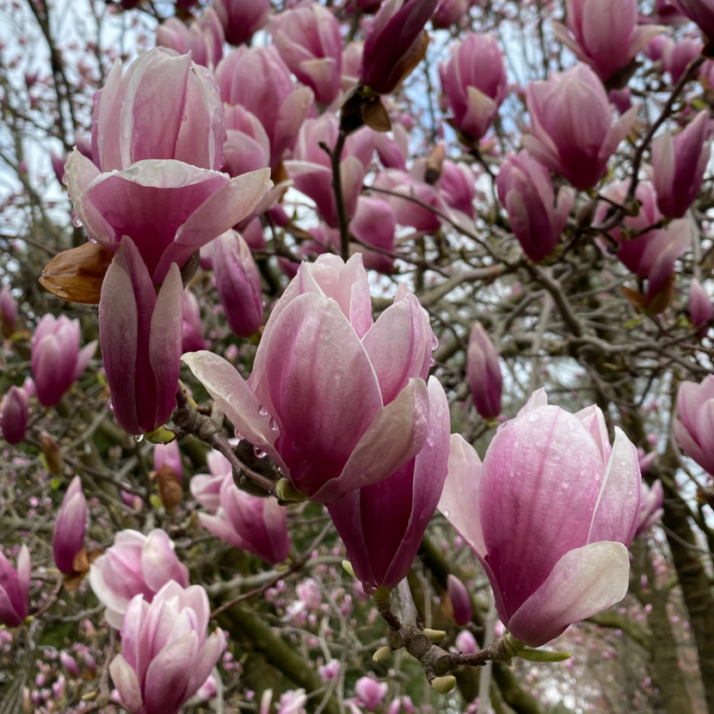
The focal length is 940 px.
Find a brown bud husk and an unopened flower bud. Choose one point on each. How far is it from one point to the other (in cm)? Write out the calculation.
Brown bud husk: pixel (77, 273), depth ~ 41.5 cm
Unopened flower bud: pixel (459, 600), depth ~ 85.9 cm
Offset across the image ~ 34.0 cm
Depth offset = 85.9 - 41.5 = 44.4 cm
Total distance = sqrt(offset across the image**2 + depth offset**2) = sqrt(34.0**2 + 44.4**2) = 55.9 cm
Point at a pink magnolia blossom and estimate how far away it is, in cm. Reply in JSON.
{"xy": [547, 515], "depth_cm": 38.6}
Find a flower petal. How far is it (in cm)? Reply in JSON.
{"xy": [573, 592], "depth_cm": 36.8}
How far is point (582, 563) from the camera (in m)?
0.363
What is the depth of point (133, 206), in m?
0.381
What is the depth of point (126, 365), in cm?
39.3
